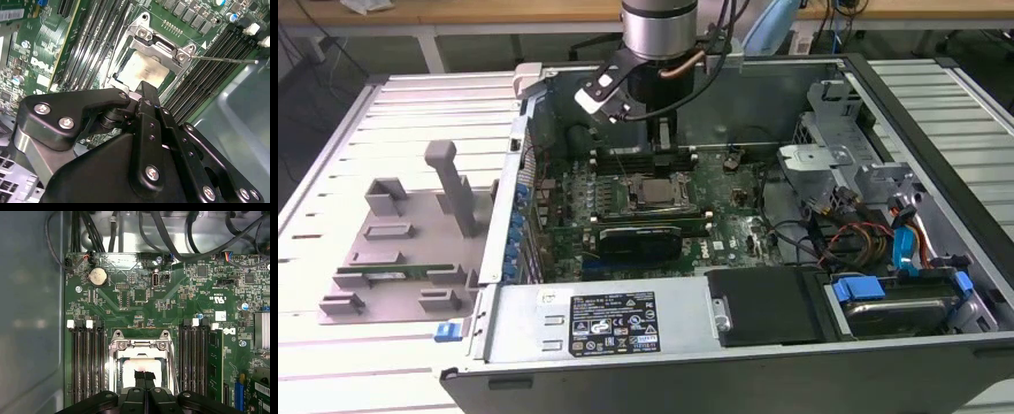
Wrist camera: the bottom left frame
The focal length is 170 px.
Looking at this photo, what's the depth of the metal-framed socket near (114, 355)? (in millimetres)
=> ~196 mm
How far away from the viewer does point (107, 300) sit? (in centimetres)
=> ~20.0 cm
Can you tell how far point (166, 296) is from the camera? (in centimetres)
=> ~20.1 cm
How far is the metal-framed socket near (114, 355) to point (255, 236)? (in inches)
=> ~8.7 in
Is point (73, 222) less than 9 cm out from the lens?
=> no
